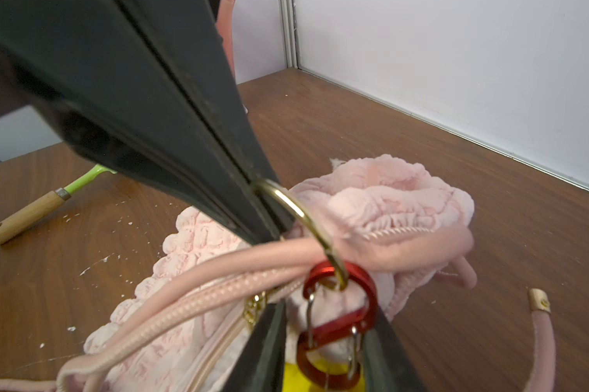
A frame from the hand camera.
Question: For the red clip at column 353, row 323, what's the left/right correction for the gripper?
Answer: right by 1.3cm

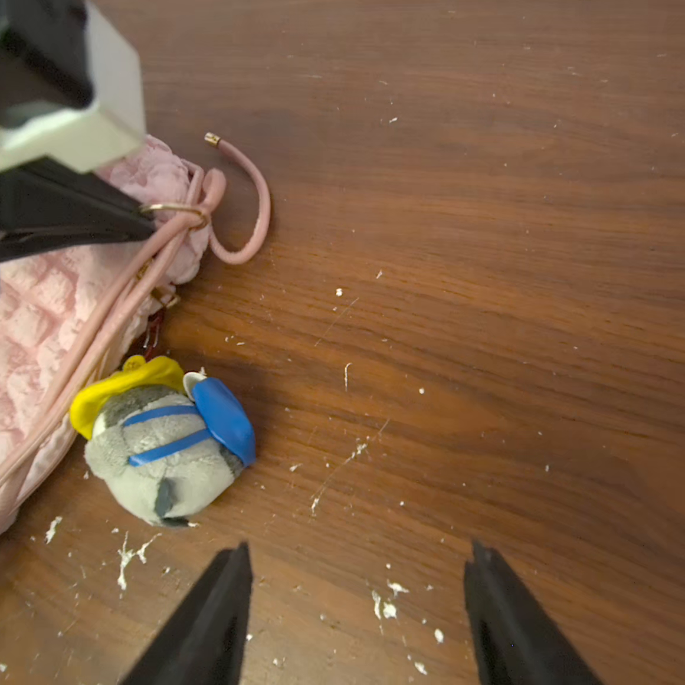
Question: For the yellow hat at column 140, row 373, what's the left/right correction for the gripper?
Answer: left by 10.8cm

